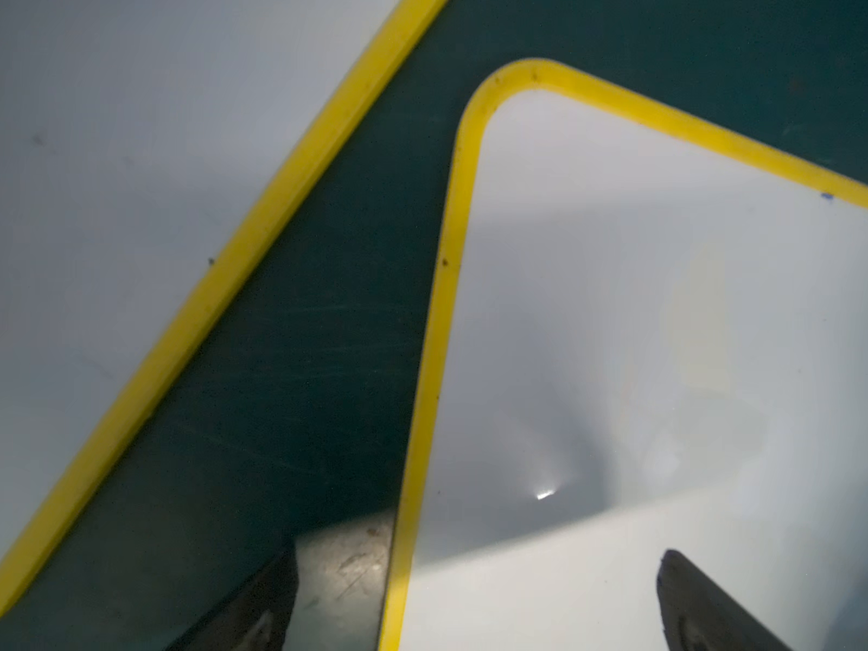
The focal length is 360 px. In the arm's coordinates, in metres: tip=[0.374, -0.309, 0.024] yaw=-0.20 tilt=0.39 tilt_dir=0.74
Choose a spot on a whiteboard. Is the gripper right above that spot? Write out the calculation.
Whiteboard: pixel (711, 326)
Where the gripper would land: (465, 520)
Error right in the picture ≈ 0.074 m
Error up in the picture ≈ 0.052 m
Picture right, in the arm's axes = (cos(yaw), sin(yaw)) = (cos(-0.20), sin(-0.20)) = (0.980, -0.199)
Picture up, in the arm's axes = (-sin(yaw), cos(yaw)) = (0.199, 0.980)
Move = error right × picture right + error up × picture up = 0.074 × (0.980, -0.199) + 0.052 × (0.199, 0.980) = (0.083, 0.036) m
Goal = tip + move = (0.374, -0.309) + (0.083, 0.036) = (0.457, -0.273) m
Distance to move = √(0.083² + 0.036²) = 0.090 m
Lined up (within 0.02 m)? 0.090 ≥ 0.02, so no
